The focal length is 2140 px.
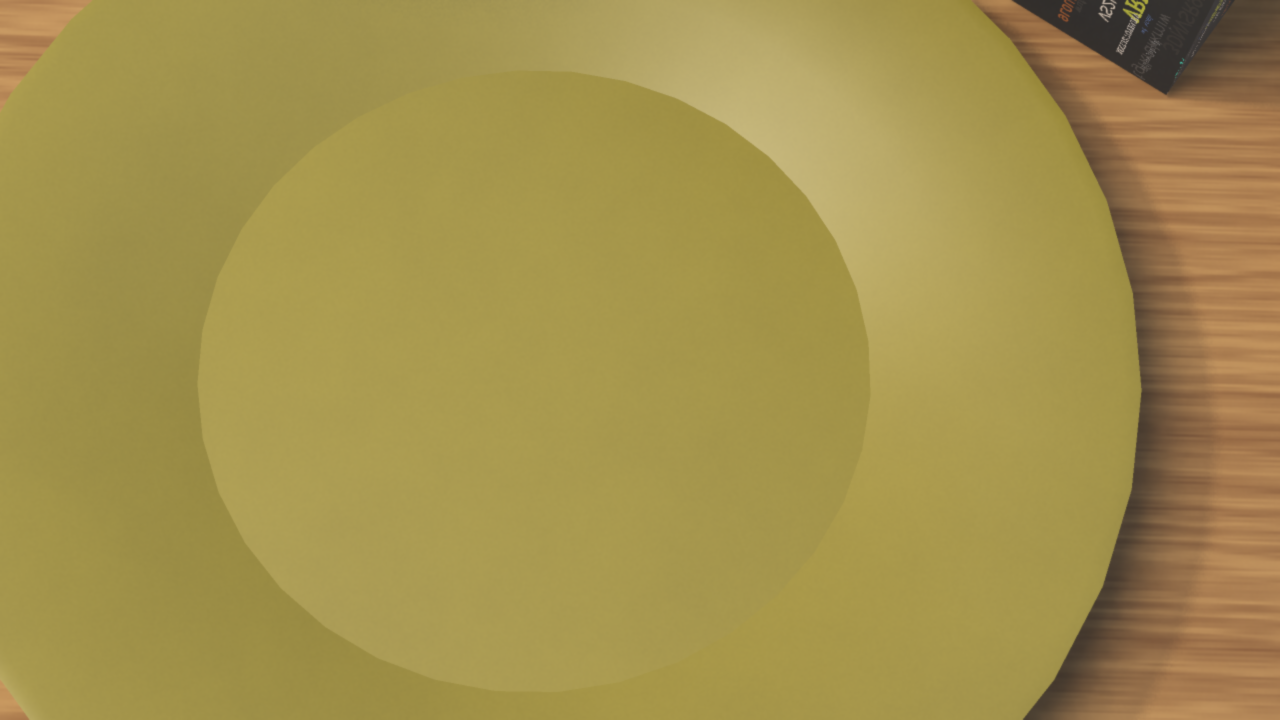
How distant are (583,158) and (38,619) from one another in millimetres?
131

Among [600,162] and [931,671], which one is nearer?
[931,671]

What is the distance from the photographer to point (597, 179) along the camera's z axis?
405 millimetres

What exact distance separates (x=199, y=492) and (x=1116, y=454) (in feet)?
0.527

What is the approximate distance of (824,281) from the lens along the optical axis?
0.398m

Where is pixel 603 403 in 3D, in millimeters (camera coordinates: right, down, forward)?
(-7, 8, 387)

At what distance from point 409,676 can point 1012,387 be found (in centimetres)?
11.8

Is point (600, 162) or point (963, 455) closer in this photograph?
point (963, 455)

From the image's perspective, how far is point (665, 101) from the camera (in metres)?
0.412

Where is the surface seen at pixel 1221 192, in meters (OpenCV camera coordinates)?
(0.112, -0.032, 0.412)

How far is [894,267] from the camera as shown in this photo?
39.6 cm

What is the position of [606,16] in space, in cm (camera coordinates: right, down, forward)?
(-0.6, -6.7, 41.4)

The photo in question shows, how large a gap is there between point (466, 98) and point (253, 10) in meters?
0.043

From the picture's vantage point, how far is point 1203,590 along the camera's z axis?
381 millimetres

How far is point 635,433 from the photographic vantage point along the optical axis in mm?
385

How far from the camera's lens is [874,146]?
0.403 metres

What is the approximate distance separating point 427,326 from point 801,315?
0.069 meters

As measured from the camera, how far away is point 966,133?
0.399 m

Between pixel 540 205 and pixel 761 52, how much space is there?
52 mm

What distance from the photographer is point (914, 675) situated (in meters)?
0.360

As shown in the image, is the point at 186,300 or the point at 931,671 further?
the point at 186,300
